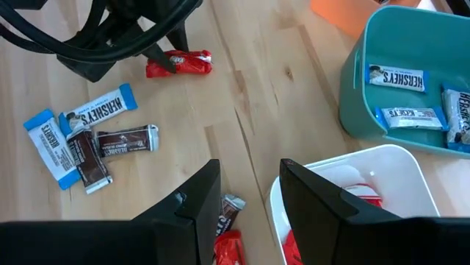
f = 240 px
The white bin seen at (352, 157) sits 223 mm from the camera.
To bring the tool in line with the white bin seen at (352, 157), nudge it right.
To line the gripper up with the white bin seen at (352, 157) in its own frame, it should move 102 mm to the right and 46 mm down.
